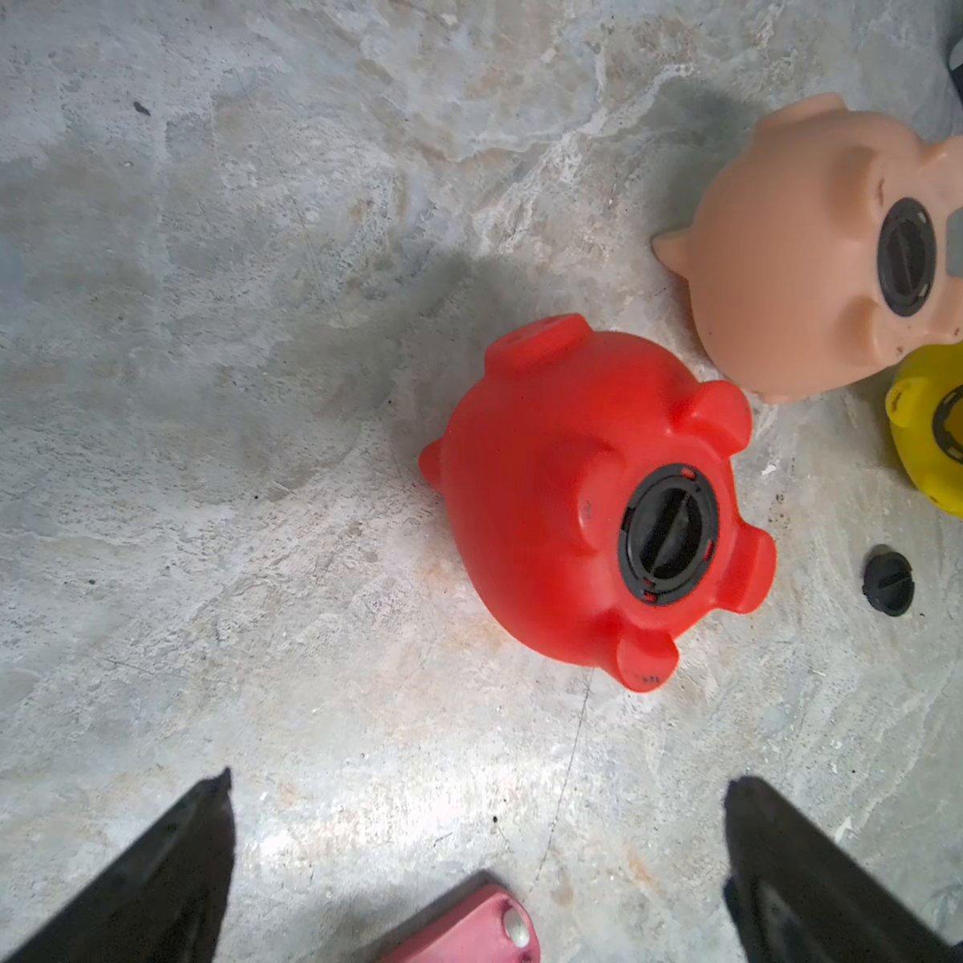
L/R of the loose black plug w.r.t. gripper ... Right.
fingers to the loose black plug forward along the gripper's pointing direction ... 212 mm.
